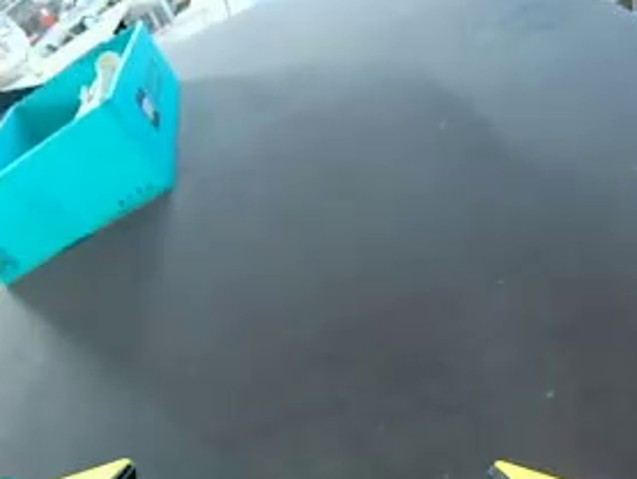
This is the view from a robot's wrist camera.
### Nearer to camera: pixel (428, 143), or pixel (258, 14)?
pixel (428, 143)

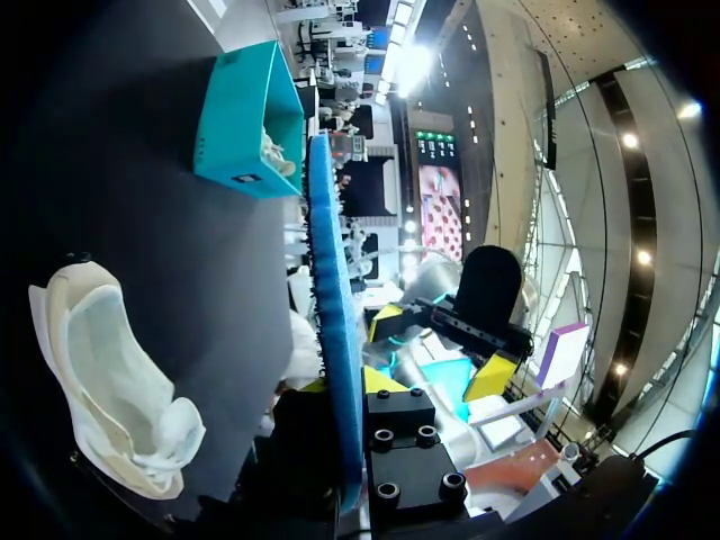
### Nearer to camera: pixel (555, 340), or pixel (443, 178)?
pixel (555, 340)

